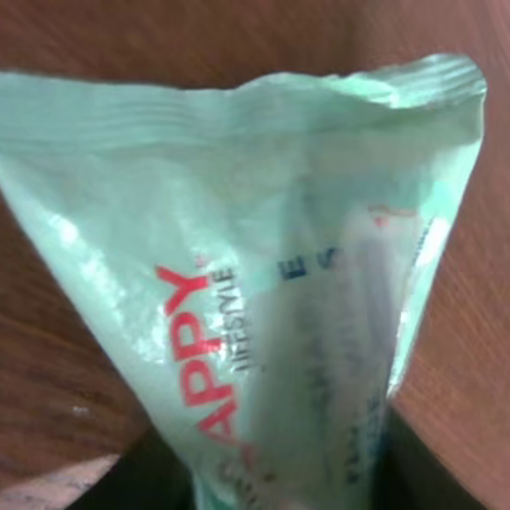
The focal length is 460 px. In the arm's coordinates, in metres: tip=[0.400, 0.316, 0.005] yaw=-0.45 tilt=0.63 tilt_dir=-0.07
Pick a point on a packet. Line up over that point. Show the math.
Packet: pixel (237, 213)
Where the gripper would land: (271, 422)
Gap right in the picture ~ -0.011 m
Gap up in the picture ~ 0.045 m
Picture right, in the arm's axes = (cos(yaw), sin(yaw)) = (cos(-0.45), sin(-0.45)) = (0.900, -0.435)
Picture up, in the arm's axes = (-sin(yaw), cos(yaw)) = (0.435, 0.900)
Move = gap right * picture right + gap up * picture up = -0.011 * (0.900, -0.435) + 0.045 * (0.435, 0.900) = (0.010, 0.045) m
New position = tip + move = (0.400, 0.316) + (0.010, 0.045) = (0.410, 0.361) m
Length of the move = sqrt(0.010**2 + 0.045**2) = 0.046 m
Already lined up (within 0.02 m)? 0.046 >= 0.02, so no
